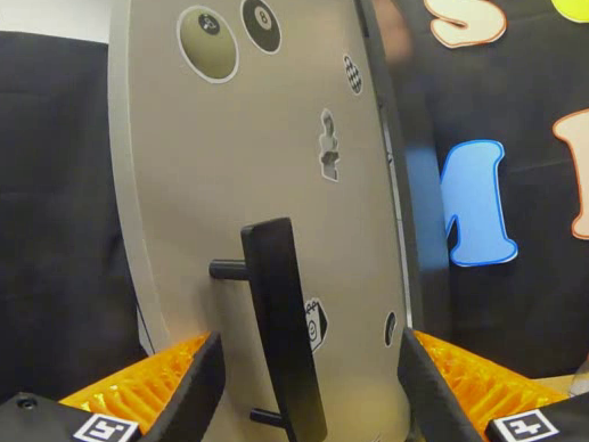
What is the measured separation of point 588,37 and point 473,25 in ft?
0.94

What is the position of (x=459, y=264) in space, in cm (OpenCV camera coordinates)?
(36.7, 11.9, 77.6)

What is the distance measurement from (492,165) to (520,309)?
0.38m

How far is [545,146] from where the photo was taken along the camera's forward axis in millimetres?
646

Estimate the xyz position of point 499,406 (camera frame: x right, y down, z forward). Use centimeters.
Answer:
(5.8, 6.4, 8.5)

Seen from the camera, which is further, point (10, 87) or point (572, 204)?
point (10, 87)

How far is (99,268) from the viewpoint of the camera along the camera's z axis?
46.12 inches

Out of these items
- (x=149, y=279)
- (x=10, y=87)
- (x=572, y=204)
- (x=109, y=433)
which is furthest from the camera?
(x=10, y=87)

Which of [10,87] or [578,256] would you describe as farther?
[10,87]

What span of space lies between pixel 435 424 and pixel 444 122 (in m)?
0.78

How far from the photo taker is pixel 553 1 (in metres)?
0.55

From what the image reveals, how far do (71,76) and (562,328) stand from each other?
5.736 feet

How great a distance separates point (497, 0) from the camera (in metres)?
0.63

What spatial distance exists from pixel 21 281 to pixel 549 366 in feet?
4.93

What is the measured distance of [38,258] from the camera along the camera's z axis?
3.293ft

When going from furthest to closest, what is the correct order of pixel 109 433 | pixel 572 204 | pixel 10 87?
pixel 10 87
pixel 572 204
pixel 109 433

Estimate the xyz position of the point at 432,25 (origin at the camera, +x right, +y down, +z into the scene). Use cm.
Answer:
(32.4, -52.6, 72.6)

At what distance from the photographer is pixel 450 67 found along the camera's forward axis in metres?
0.72

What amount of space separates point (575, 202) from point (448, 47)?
0.49 metres

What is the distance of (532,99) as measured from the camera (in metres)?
0.64

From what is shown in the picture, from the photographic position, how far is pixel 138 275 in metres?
0.14

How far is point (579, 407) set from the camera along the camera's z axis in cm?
6.5

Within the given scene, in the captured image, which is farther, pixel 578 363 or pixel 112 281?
pixel 112 281
